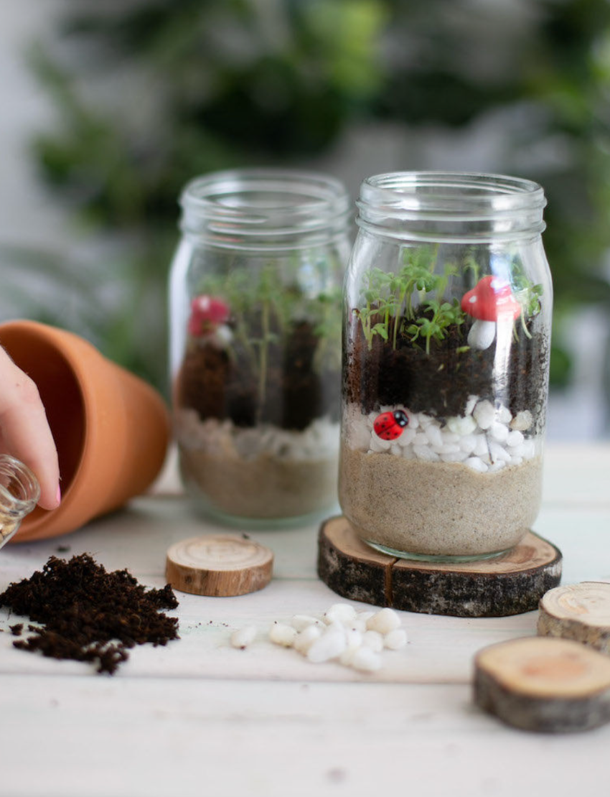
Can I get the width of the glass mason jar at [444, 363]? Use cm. 8.4
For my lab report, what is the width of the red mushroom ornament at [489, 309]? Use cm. 2.4
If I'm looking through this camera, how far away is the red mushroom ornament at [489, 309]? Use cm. 57.2
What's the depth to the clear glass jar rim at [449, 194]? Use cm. 62.3
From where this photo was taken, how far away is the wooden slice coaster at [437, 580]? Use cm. 59.5
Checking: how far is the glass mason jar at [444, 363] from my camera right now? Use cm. 57.6
